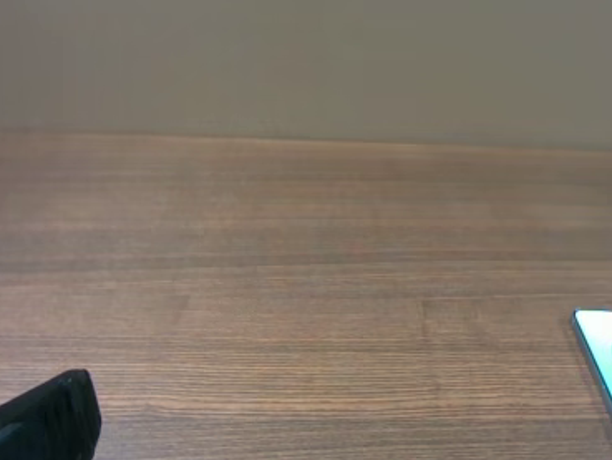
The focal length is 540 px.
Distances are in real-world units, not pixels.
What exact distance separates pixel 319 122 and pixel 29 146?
1.032 ft

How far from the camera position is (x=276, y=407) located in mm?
308

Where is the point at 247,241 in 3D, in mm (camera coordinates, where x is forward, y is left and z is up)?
(450, 46, -9)

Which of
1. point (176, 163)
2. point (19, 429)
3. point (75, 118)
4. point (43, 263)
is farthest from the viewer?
point (75, 118)

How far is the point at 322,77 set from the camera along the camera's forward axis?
59.5cm

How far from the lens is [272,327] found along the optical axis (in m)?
0.363

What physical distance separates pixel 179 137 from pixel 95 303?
0.963 feet

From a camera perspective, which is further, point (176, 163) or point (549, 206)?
point (176, 163)

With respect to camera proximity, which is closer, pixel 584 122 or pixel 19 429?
pixel 19 429

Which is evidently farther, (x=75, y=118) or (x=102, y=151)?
(x=75, y=118)

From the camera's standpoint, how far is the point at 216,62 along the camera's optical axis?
1.943 feet

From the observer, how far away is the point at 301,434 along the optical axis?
29.4cm

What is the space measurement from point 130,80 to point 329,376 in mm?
431

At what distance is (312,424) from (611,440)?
6.48 inches

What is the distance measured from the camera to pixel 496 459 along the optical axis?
0.276m

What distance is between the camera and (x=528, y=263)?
423 mm

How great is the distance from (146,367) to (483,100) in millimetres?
462

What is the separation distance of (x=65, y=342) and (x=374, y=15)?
0.421m

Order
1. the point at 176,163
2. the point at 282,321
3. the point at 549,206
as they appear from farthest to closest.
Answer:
1. the point at 176,163
2. the point at 549,206
3. the point at 282,321

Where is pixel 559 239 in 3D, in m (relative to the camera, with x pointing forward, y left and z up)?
(0.452, -0.223, -0.009)

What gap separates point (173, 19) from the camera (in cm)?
57.1

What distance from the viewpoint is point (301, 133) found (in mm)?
634

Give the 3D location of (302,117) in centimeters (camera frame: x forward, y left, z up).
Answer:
(62.2, 0.3, 13.1)
